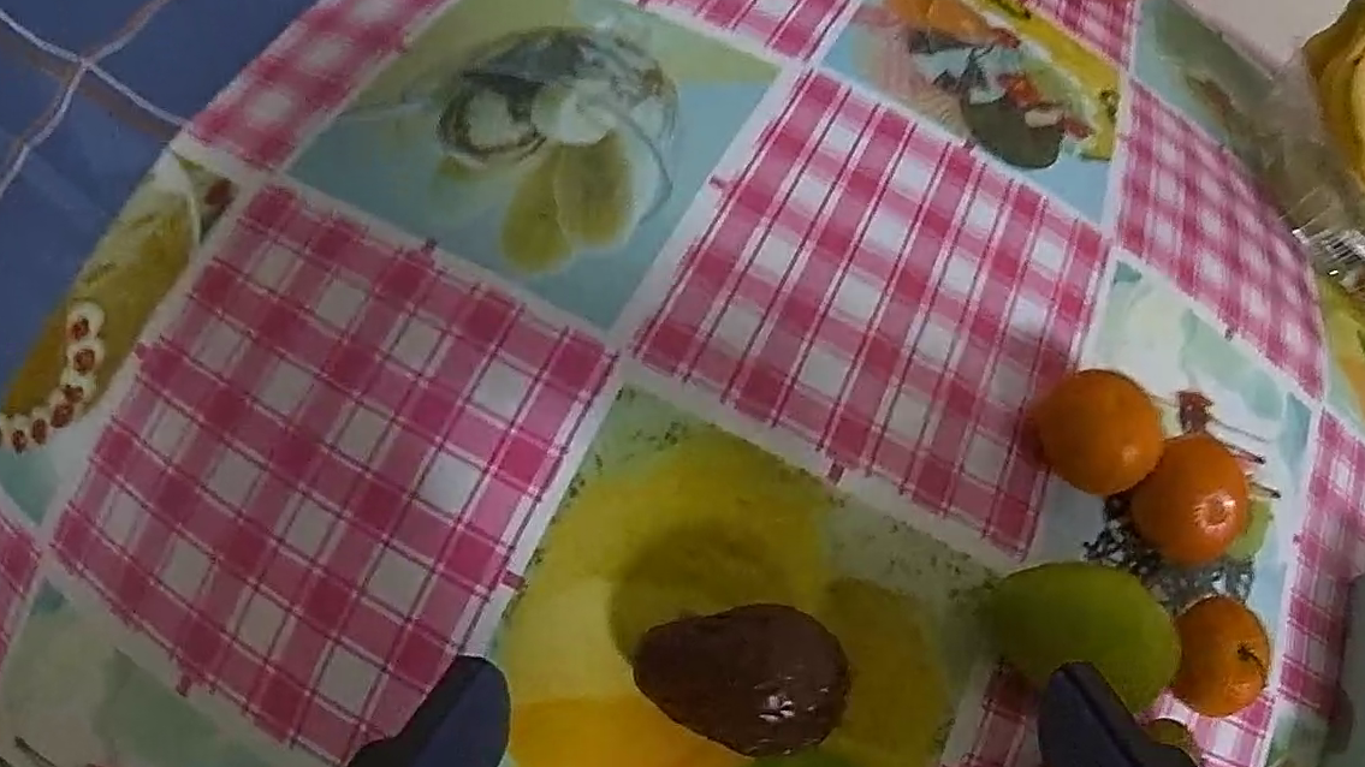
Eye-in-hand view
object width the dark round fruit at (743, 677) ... 4.3 centimetres
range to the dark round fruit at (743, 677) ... 14.0 centimetres
